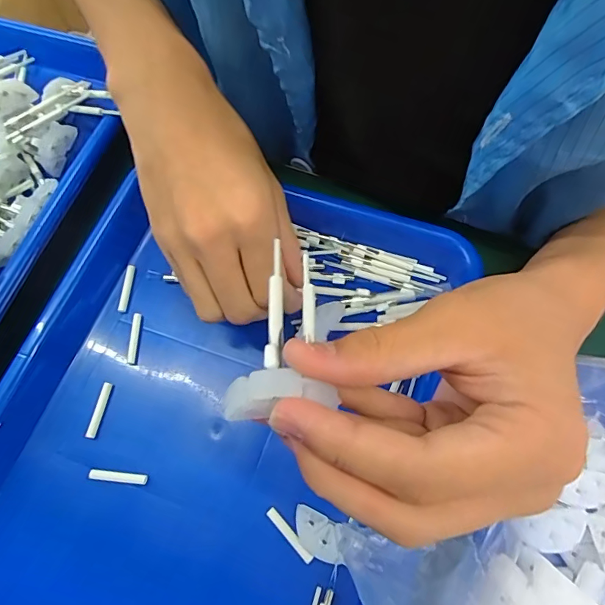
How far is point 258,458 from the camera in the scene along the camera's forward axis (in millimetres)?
258

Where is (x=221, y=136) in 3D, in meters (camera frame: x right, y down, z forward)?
(-0.042, -0.086, 0.228)

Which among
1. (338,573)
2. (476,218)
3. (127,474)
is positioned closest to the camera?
(338,573)

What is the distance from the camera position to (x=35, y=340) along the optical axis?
26.5 cm

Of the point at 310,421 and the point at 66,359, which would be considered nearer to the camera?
the point at 310,421

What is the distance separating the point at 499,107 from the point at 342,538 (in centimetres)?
22.2

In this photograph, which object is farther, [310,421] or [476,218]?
[476,218]

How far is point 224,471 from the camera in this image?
257 millimetres

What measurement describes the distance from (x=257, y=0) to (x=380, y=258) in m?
0.163

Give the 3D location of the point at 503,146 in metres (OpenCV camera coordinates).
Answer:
(0.090, -0.070, 0.195)

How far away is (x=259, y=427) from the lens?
26.6 centimetres

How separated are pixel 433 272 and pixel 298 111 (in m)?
0.135

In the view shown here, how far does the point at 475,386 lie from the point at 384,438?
0.044 m

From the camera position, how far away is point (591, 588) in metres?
0.215

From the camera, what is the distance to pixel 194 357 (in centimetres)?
28.3

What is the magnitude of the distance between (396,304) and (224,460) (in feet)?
0.474

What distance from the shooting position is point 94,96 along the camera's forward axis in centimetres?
32.2

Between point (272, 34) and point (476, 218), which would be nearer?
point (272, 34)

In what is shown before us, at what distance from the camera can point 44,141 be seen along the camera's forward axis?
31.6cm

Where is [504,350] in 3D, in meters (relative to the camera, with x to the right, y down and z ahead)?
(0.069, 0.016, 0.149)

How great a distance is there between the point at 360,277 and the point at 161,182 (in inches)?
5.40

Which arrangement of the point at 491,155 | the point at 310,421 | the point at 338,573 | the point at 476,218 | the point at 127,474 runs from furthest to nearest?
1. the point at 476,218
2. the point at 127,474
3. the point at 338,573
4. the point at 491,155
5. the point at 310,421

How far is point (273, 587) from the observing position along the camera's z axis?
0.233 metres
